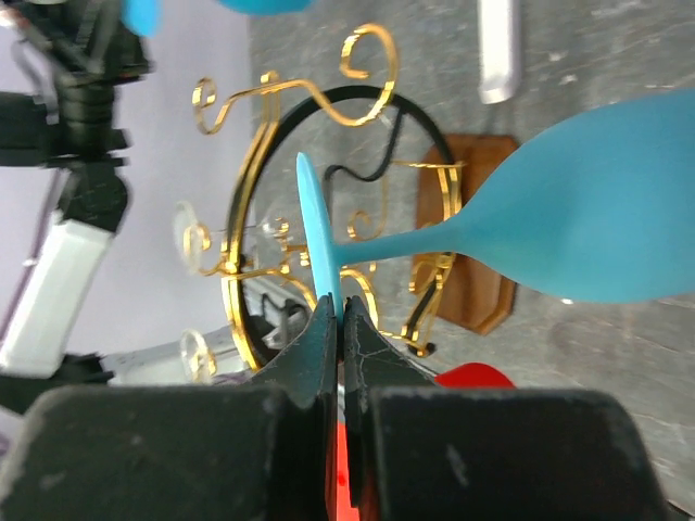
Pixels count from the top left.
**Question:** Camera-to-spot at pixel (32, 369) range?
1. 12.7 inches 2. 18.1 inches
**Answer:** 2

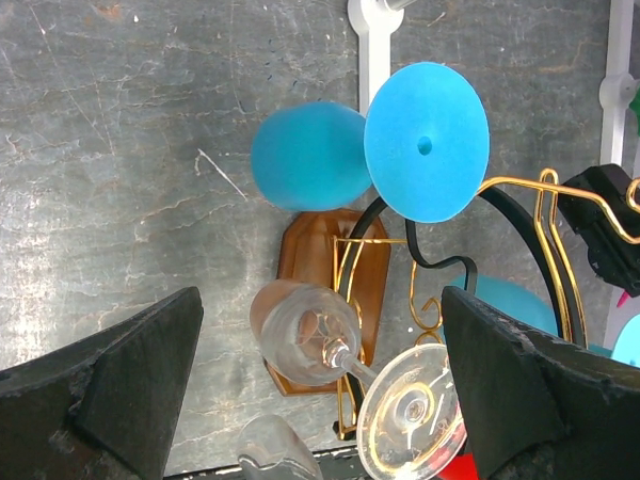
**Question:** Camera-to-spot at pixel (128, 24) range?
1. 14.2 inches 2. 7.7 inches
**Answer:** 1

